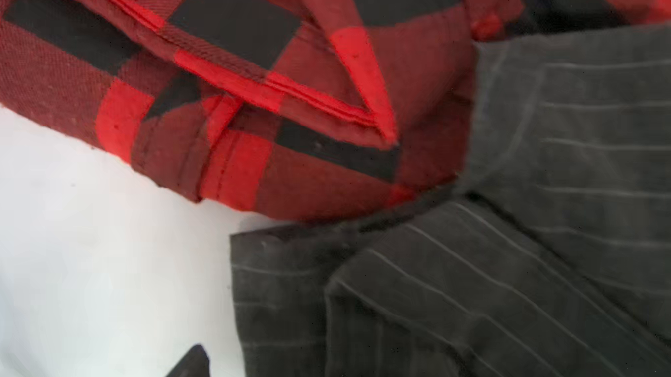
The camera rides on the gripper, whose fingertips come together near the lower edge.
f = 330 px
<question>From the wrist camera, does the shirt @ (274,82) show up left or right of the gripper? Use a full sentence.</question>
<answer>With the gripper as reference, the shirt @ (274,82) sits to the left.</answer>
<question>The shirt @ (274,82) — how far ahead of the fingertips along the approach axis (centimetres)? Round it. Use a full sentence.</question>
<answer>The remaining forward travel before the fingers are even with the shirt @ (274,82) is 4cm.</answer>
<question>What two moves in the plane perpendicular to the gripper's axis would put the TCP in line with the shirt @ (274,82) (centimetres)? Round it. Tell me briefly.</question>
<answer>It's 1cm to the left and 6cm up.</answer>
